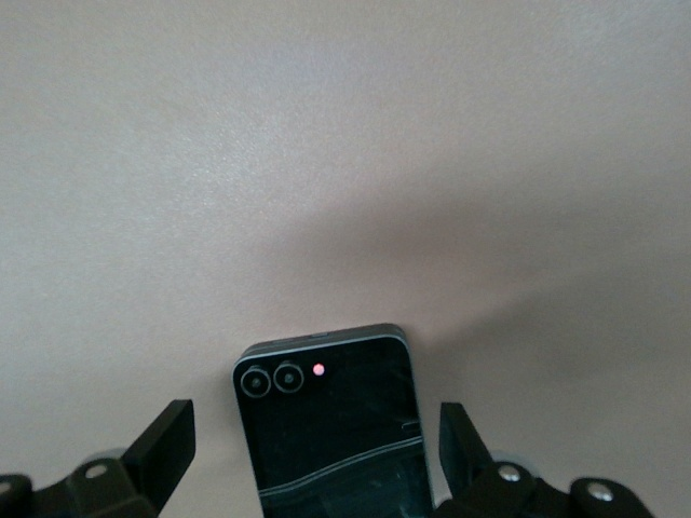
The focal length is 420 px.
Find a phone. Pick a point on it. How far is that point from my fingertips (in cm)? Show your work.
Where the fingertips would meet: pixel (320, 412), depth ~ 16.4 cm
Phone: pixel (327, 404), depth ~ 16.2 cm
Forward = object depth - fingertip depth = 16.2 - 16.4 = -0.2 cm
Right of the fingertips ~ 0.3 cm
Down from the fingertips ~ -0.4 cm
Total distance = sqrt(forward**2 + right**2 + down**2) = sqrt((-0.2)**2 + 0.3**2 + (-0.4)**2) = 0.5 cm
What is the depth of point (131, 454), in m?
0.114
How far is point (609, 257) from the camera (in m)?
0.169
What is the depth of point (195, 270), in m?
0.173
